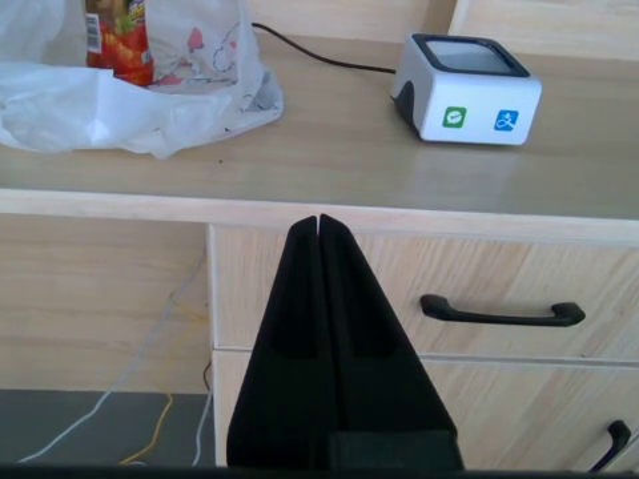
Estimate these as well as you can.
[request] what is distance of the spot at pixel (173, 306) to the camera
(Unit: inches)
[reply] The camera is 37.1 in from the spot at pixel (173, 306).
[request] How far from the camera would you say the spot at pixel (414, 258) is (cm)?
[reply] Around 33.2 cm.
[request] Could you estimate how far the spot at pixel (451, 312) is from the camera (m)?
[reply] It's 0.349 m away.
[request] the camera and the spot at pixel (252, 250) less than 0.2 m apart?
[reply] no
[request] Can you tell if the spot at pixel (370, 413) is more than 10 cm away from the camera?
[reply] no
